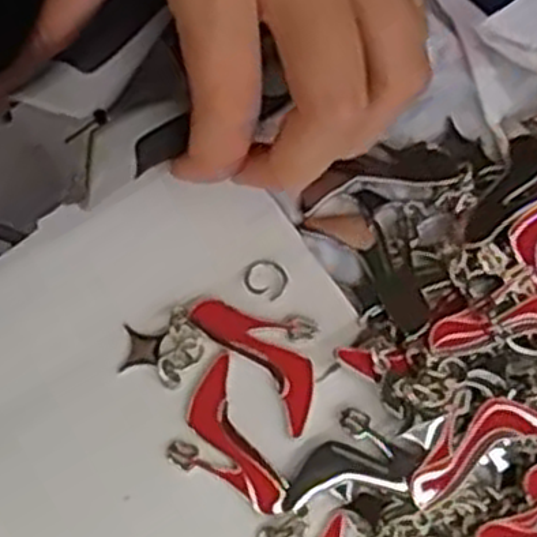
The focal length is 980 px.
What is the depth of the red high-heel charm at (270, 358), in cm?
28.0
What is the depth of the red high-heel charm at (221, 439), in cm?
27.2
